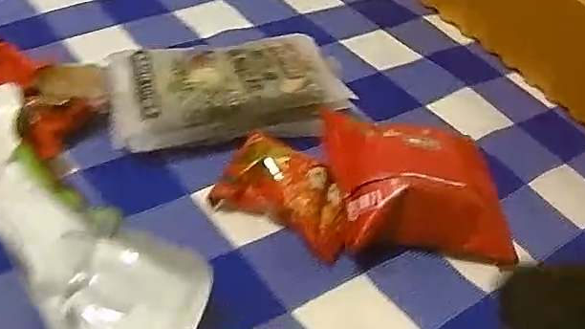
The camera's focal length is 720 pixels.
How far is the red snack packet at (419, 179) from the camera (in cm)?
22.4
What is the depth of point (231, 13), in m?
0.328
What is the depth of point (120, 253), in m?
0.187
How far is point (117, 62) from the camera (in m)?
0.254
